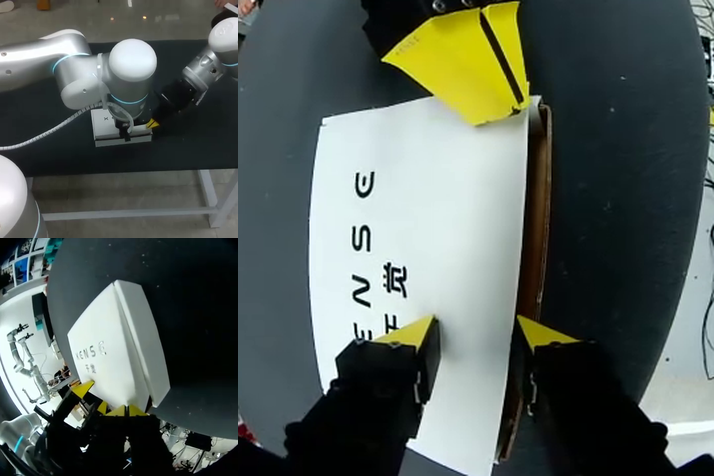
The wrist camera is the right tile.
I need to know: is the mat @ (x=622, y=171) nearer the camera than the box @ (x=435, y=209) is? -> no
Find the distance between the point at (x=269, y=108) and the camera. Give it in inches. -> 9.3 inches
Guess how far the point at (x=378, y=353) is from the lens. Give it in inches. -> 3.0 inches
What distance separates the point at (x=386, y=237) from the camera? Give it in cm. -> 11.8 centimeters
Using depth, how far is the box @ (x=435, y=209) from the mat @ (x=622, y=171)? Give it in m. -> 0.100 meters
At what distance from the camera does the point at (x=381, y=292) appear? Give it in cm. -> 12.2 centimeters
